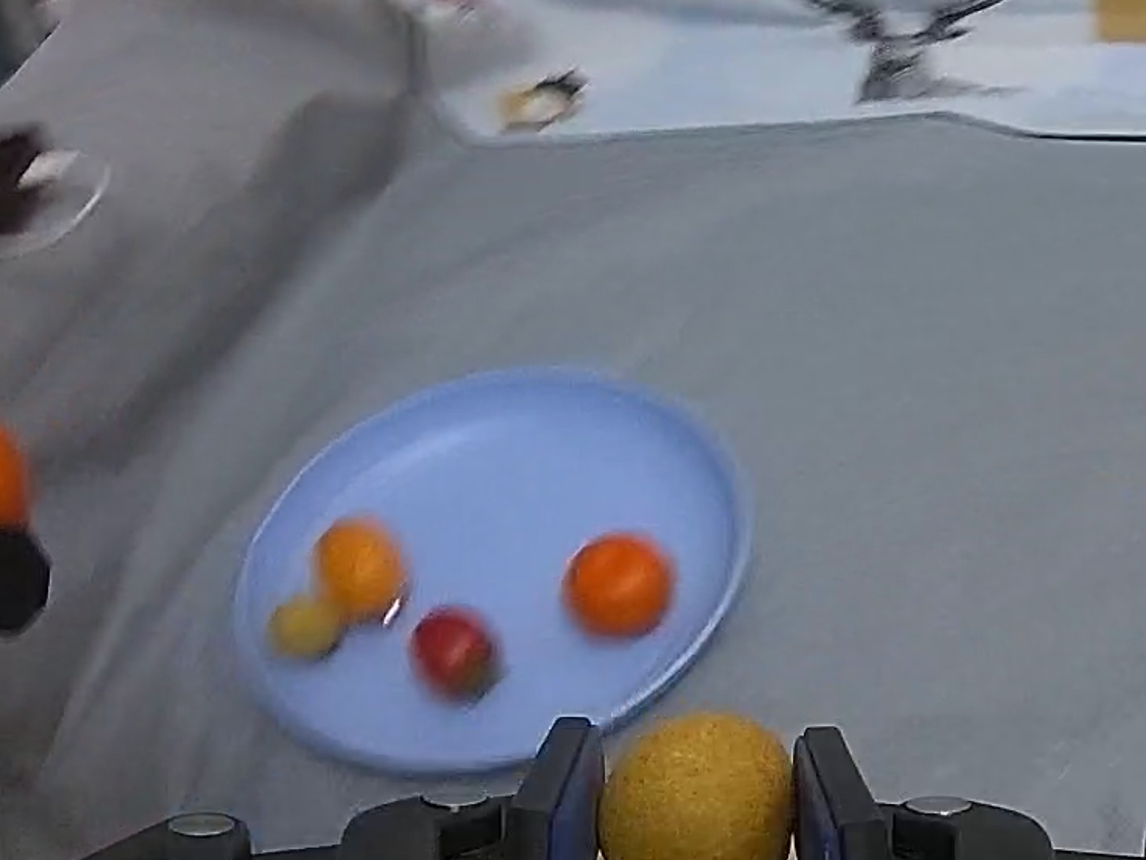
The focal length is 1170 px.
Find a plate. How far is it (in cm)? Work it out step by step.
Pixel: (524, 448)
Opposite edges: (243, 668), (738, 472)
Size in the image = √((738 − 243)² + (668 − 472)²) = 532 px
Physical size ≈ 19.5 cm
Distance from the camera = focal length × physical size ÷ size in the image = 1170 × 19.5 ÷ 532 = 42.9 cm
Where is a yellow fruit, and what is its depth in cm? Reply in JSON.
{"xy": [694, 811], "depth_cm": 12.5}
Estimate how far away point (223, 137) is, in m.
0.518
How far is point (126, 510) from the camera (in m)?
0.472
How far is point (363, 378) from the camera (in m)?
0.537
